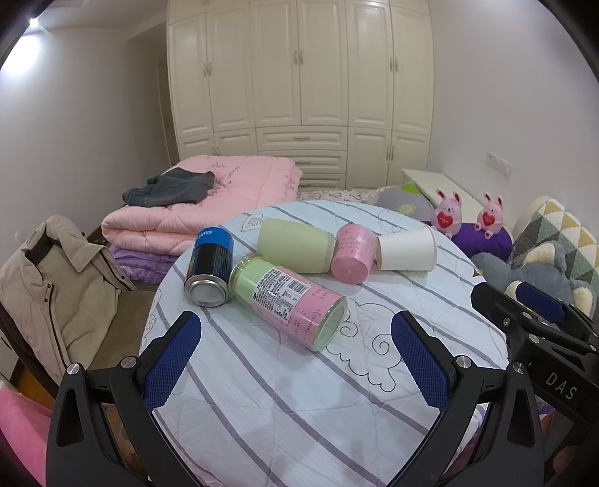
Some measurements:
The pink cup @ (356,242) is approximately 5.7 centimetres in width.
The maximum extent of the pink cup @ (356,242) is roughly 8.7 centimetres.
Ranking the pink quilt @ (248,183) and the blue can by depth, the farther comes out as the pink quilt.
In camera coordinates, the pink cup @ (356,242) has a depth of 31.5 centimetres.
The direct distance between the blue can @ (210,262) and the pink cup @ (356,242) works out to 20.0 centimetres.
